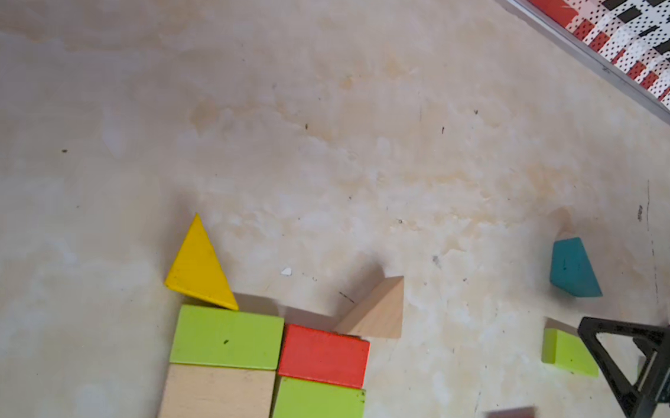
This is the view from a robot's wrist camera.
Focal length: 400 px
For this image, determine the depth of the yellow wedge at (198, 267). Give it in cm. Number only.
22.6

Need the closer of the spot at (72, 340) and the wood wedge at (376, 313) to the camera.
spot at (72, 340)

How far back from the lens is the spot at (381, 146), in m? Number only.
0.325

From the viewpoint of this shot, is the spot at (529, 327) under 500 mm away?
Yes

